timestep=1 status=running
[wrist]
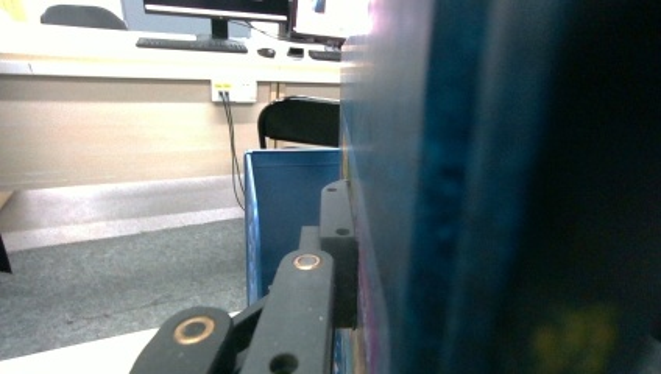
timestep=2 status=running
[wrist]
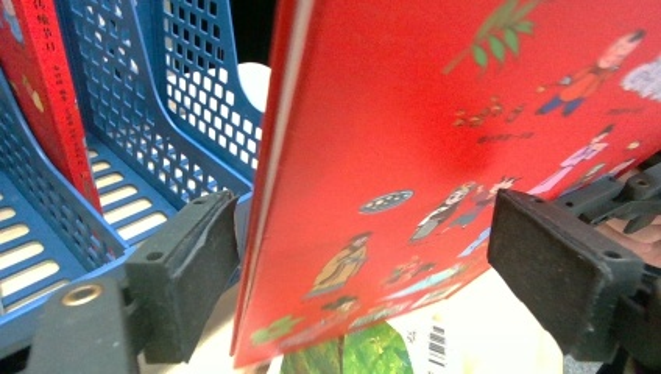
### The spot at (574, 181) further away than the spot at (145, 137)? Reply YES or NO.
NO

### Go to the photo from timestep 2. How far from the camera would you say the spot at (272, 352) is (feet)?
Approximately 0.7ft.

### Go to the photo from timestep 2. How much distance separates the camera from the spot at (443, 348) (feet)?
0.8ft or so.

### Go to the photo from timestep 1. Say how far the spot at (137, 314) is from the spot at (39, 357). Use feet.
Just about 3.0ft.

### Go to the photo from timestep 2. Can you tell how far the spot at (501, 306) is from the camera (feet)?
Around 1.0ft.

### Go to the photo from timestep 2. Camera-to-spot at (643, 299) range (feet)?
That's 0.2ft.

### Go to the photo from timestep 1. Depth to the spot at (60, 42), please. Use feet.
Depth: 4.0ft.

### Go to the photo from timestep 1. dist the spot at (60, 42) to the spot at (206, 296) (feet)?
Roughly 3.5ft.

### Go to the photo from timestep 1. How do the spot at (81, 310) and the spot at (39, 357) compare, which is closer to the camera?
The spot at (39, 357), I think.

